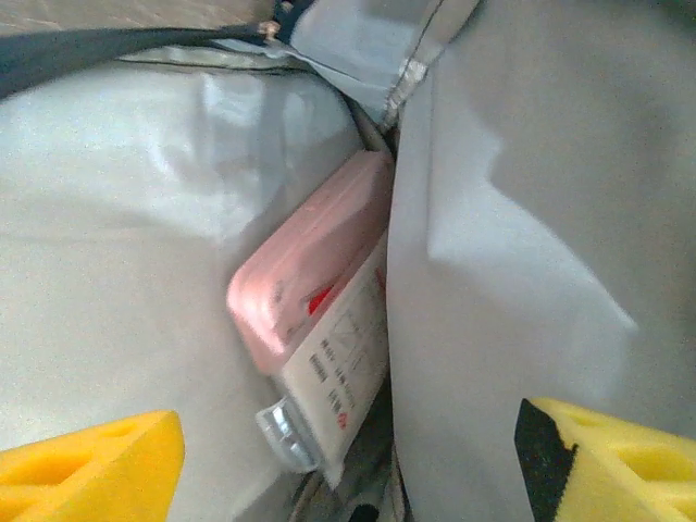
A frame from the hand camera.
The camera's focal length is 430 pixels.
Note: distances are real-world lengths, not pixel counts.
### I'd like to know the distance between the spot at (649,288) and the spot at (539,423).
Estimated: 87 mm.

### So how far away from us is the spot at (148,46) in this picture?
The camera is 204 mm from the spot at (148,46).

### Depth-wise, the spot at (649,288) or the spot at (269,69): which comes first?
The spot at (649,288) is nearer.

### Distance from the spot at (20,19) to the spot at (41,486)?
Somewhere around 288 mm.

